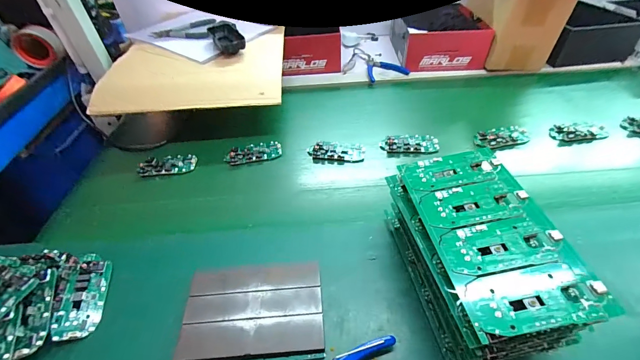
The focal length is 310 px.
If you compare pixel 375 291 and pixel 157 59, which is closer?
pixel 375 291

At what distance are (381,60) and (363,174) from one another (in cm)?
39.5

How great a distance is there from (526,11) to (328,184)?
0.517m

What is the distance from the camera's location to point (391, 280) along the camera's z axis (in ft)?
1.186

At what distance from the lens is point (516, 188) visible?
308mm

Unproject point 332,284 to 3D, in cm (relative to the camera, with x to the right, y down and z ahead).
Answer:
(1.5, 12.1, 35.5)

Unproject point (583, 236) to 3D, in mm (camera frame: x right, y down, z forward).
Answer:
(332, 71, 389)

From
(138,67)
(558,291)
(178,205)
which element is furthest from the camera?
(138,67)

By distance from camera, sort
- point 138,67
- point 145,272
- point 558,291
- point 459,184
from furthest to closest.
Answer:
point 138,67, point 145,272, point 459,184, point 558,291

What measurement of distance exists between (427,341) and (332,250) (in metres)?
0.142

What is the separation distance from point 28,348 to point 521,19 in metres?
0.882

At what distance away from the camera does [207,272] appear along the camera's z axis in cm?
36.2

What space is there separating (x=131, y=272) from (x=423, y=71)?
0.675 metres

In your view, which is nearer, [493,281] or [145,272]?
[493,281]

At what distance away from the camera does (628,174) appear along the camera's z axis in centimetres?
49.2

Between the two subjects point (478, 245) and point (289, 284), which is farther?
point (289, 284)

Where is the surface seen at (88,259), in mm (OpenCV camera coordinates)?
(-277, 96, 370)

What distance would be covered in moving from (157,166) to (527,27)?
739 millimetres

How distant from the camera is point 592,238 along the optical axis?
0.385m

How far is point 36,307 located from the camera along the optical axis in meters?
0.320

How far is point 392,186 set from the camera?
14.18 inches

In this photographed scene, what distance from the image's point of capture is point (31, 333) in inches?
12.07

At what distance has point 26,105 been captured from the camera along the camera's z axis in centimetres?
49.2
